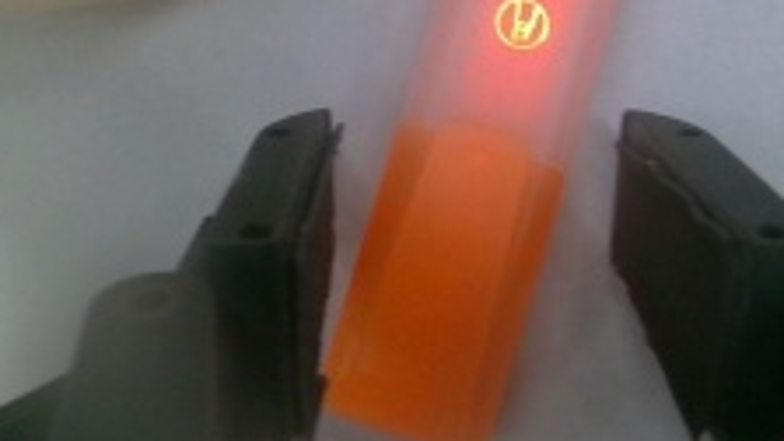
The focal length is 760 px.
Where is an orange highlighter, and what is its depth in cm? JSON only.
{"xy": [421, 355], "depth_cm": 9.7}
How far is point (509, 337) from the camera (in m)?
0.099
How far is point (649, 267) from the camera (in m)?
0.084
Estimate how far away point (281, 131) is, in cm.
9.4
